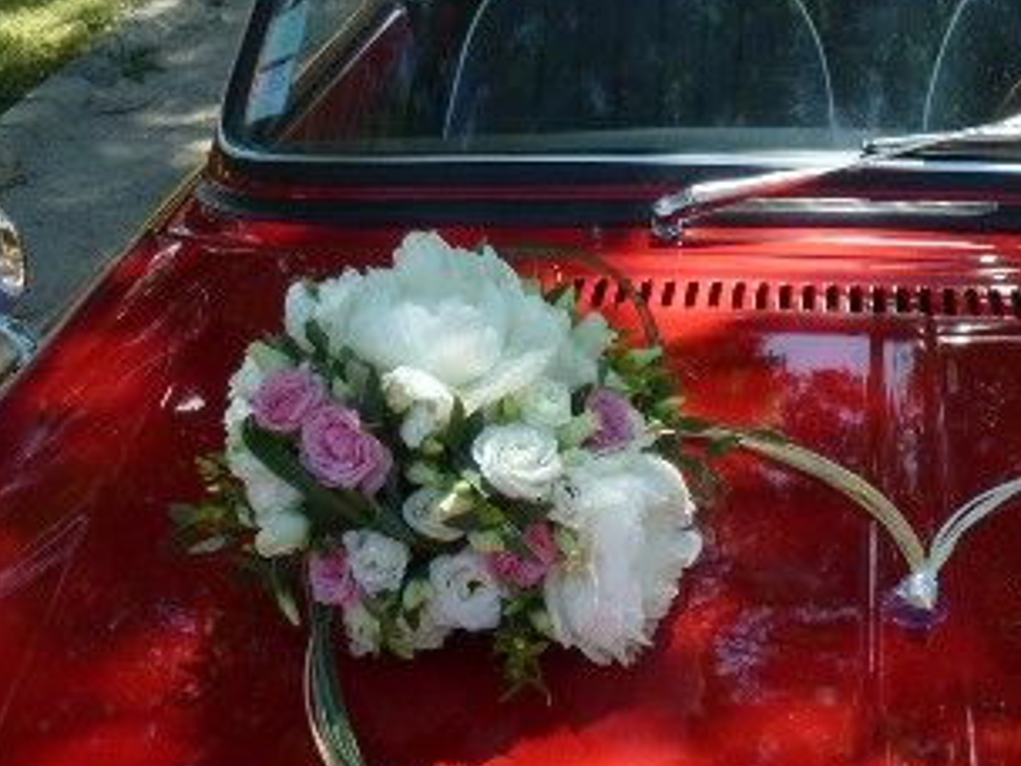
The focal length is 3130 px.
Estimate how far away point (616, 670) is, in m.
2.027
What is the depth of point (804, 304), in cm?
238.7
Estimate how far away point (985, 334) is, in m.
2.345
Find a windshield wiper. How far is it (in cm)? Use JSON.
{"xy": [908, 149], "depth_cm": 247.4}
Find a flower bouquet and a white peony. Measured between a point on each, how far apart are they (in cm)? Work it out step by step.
Flower bouquet: at (455, 461), depth ≈ 200.2 cm
White peony: at (438, 324), depth ≈ 201.7 cm
Offset in the image plane ≈ 9.0 cm
Depth offset = 201.7 − 200.2 = 1.5 cm
Straight-line distance = √(offset in the image plane² + depth offset²) = √(9.0² + 1.5²) = 9.1 cm
